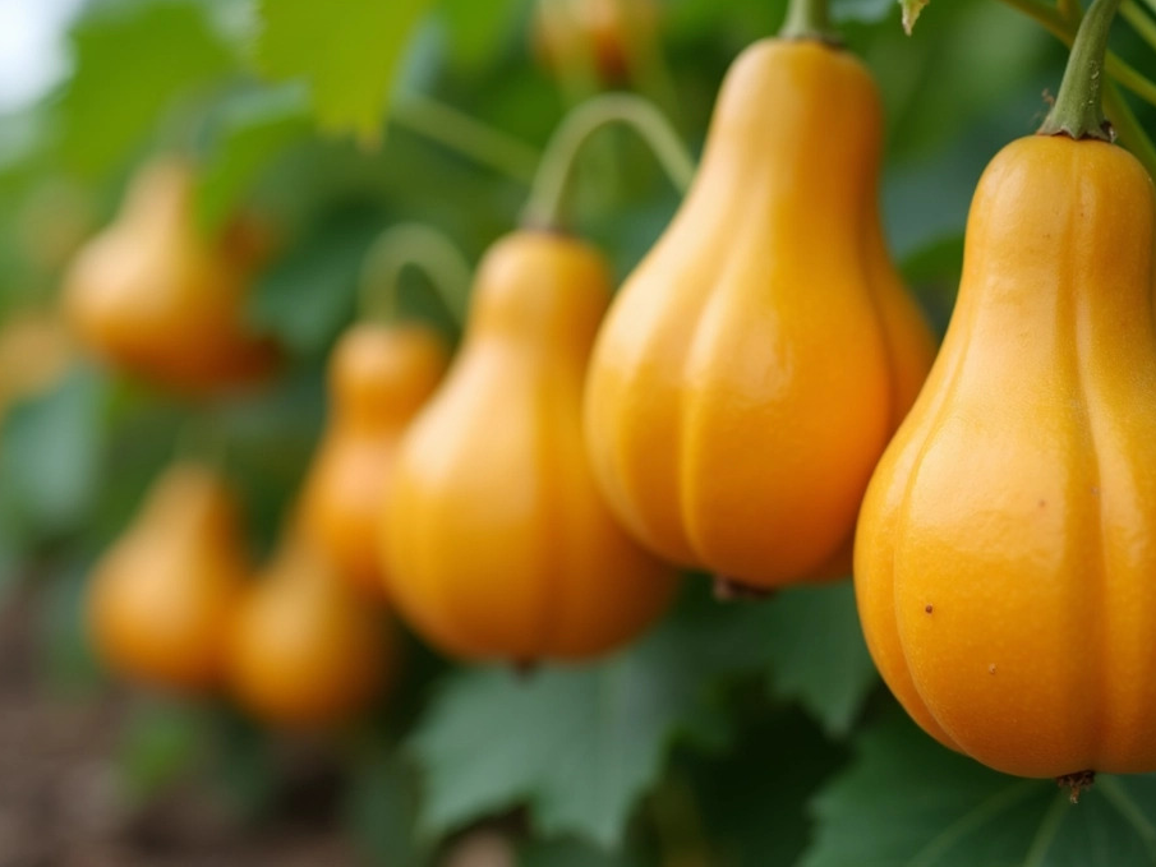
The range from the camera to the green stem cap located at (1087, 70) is 565 millimetres.
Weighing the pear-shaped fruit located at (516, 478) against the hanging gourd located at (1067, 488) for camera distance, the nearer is the hanging gourd.
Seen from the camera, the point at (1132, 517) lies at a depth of 528 millimetres.
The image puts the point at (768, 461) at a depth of 599 millimetres.
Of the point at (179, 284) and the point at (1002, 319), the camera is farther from the point at (179, 284).
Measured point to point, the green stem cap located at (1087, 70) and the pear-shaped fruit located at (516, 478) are 278 millimetres apart.
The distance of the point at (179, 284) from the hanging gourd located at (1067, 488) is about 682 millimetres.
